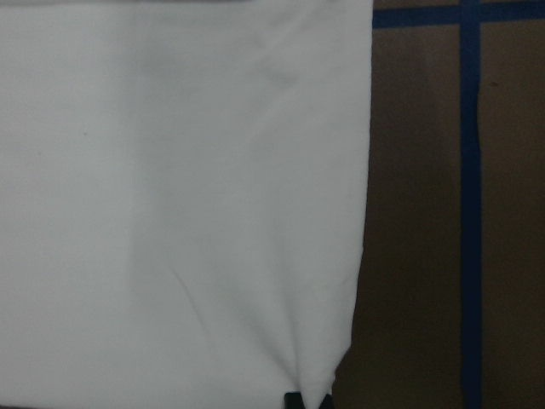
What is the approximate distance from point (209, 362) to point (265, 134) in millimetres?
122

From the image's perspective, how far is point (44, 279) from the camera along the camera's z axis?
0.714 feet

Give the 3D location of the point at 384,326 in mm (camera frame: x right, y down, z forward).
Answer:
(57, 64, 204)

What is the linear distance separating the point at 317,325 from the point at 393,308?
4.5cm

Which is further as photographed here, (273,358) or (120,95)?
(120,95)

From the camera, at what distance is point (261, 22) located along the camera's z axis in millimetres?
202

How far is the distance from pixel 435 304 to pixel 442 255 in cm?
2.5

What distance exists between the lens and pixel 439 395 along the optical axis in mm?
199

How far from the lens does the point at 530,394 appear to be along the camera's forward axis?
19.5 centimetres

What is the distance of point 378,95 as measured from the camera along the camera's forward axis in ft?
0.680

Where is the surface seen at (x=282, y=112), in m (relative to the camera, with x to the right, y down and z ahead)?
(0.004, -0.046, 0.201)

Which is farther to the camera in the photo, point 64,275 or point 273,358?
point 64,275

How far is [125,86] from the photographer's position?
21.5cm

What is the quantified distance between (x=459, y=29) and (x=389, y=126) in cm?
6.1

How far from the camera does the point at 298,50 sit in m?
0.200

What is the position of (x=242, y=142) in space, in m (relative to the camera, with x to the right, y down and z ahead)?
(-0.016, -0.031, 0.204)

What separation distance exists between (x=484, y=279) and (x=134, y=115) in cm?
20.2

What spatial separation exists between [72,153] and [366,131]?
15.9 centimetres

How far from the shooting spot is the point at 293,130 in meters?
0.200

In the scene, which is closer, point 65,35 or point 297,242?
point 297,242

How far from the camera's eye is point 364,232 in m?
0.205
